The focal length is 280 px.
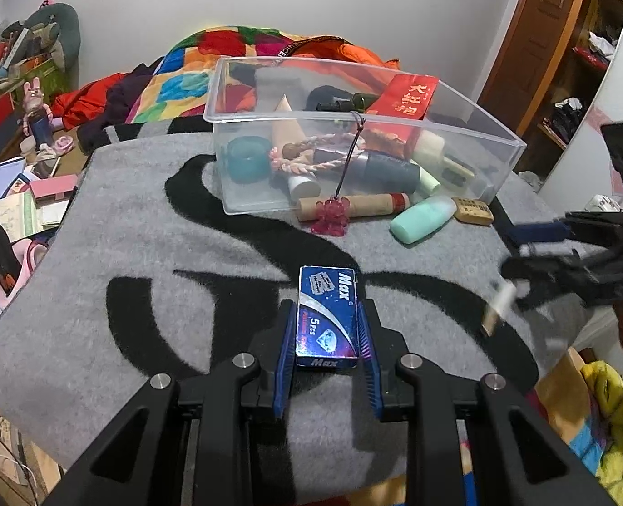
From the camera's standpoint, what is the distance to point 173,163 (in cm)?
21.0

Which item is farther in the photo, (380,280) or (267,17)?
(267,17)

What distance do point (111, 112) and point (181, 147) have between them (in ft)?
2.246

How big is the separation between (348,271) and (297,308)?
32 millimetres

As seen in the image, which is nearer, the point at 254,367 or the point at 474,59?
the point at 254,367

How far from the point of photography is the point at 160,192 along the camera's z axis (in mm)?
185

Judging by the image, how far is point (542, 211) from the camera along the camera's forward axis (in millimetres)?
256

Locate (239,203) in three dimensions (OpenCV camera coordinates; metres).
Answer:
(-0.048, -0.032, 0.176)

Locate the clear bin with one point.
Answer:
(488, 126)

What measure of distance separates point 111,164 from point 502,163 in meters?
0.357

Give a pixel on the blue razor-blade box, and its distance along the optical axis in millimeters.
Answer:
[328, 317], 119 millimeters

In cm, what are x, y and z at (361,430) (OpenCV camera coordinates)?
(2.0, 7.7, 10.2)

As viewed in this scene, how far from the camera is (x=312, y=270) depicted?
0.134 m

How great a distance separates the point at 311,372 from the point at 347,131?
5.09 inches

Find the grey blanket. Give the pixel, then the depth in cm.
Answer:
[147,235], 15.7 cm

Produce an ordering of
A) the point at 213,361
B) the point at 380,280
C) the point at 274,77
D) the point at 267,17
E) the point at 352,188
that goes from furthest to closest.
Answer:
1. the point at 267,17
2. the point at 274,77
3. the point at 352,188
4. the point at 380,280
5. the point at 213,361

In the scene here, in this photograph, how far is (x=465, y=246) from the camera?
191 millimetres

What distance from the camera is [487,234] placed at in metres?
0.206

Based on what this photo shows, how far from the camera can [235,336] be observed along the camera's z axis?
0.412 ft

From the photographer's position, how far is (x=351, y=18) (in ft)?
4.237
